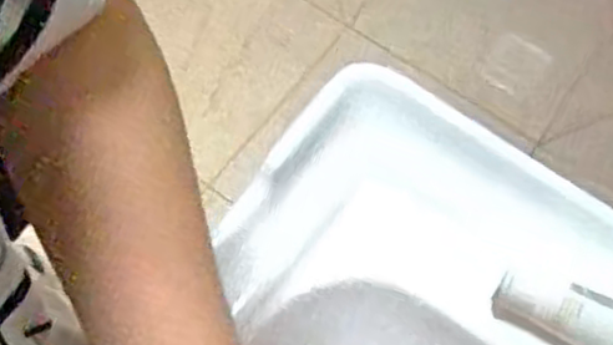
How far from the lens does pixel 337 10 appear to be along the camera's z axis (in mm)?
1707

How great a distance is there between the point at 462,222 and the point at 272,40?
1.18 meters

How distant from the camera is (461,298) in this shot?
59.1cm

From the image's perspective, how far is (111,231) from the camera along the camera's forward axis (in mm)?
357

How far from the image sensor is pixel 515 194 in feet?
1.96

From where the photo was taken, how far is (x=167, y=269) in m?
0.36

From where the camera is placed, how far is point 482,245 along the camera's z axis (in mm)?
594

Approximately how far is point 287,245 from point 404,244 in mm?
80

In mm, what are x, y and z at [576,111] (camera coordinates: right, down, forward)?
(607, -137, 1982)

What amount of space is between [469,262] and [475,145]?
3.15 inches

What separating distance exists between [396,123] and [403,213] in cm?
6.2

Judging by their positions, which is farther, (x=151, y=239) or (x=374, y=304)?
(x=374, y=304)

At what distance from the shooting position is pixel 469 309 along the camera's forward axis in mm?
590

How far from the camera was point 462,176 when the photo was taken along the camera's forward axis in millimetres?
603

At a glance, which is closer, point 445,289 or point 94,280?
point 94,280

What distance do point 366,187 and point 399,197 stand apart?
0.076ft

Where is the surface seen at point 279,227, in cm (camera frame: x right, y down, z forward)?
(-1.8, 3.8, 61.3)

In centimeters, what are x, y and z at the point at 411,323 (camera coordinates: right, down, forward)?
(7.2, 10.2, 60.1)

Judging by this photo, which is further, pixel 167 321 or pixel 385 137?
pixel 385 137

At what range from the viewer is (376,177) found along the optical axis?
1.999 ft

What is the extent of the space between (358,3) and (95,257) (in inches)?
54.95
